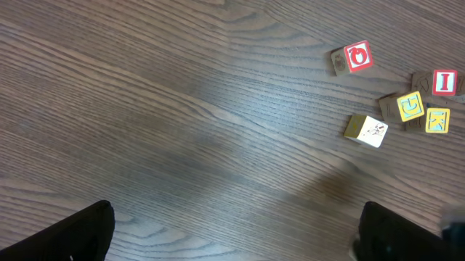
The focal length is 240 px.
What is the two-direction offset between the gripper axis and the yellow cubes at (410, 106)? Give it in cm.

21.0 cm right, then 2.3 cm down.

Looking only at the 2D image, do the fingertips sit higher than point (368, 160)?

No.

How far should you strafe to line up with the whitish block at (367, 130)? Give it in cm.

15.6 cm right.

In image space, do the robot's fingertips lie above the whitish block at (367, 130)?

No.

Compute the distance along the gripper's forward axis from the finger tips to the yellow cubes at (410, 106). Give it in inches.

7.5 in.

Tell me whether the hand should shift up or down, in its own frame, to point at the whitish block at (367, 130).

Down.

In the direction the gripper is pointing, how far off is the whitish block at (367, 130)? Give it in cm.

17.4 cm.

